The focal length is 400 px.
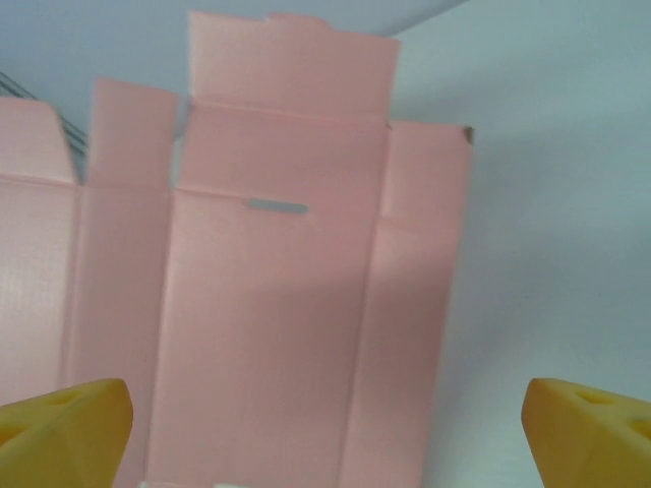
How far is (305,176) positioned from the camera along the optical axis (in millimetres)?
183

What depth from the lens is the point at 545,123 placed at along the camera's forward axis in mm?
300

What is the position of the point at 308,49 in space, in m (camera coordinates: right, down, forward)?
(-0.009, -0.089, 0.182)

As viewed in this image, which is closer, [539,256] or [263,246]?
[263,246]

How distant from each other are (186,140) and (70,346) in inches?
4.33

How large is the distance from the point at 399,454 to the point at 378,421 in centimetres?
2.0

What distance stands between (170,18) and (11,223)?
19.74 inches

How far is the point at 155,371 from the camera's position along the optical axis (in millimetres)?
186

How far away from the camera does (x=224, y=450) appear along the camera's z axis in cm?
18.8

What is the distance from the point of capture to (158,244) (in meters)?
0.18

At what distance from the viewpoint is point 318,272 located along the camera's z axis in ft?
0.60

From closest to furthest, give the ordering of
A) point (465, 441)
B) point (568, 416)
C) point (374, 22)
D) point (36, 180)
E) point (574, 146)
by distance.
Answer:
point (568, 416) < point (36, 180) < point (465, 441) < point (574, 146) < point (374, 22)

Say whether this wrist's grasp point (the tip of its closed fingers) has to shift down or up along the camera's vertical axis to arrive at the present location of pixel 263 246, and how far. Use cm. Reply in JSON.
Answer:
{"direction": "up", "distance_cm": 3.4}

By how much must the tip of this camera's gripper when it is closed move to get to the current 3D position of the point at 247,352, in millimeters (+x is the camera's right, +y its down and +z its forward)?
(-38, 15, 92)

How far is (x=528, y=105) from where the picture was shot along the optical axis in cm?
31.9

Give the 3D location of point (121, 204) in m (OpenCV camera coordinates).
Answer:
(-0.095, -0.018, 0.183)

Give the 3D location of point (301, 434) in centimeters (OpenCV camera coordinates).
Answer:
(-1.2, 9.0, 18.7)

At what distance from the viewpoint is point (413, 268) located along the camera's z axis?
183 millimetres

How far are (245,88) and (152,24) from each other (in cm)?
51.4

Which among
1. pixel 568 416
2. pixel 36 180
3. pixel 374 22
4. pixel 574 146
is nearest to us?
pixel 568 416

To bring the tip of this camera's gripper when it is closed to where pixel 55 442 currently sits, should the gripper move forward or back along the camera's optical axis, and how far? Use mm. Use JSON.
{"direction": "back", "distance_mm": 25}

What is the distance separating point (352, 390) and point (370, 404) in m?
0.01

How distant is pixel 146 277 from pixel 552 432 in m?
0.17

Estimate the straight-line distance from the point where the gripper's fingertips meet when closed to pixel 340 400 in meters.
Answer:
0.10

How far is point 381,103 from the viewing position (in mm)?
185

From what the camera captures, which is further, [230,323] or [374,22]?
[374,22]
